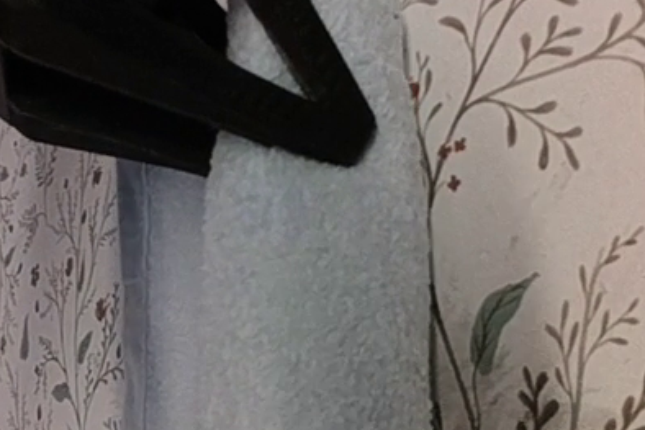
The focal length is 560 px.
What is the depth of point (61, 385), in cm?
29.5
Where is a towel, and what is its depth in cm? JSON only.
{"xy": [311, 429], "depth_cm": 10.7}
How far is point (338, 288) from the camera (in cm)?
11.8
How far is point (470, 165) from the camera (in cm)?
13.9
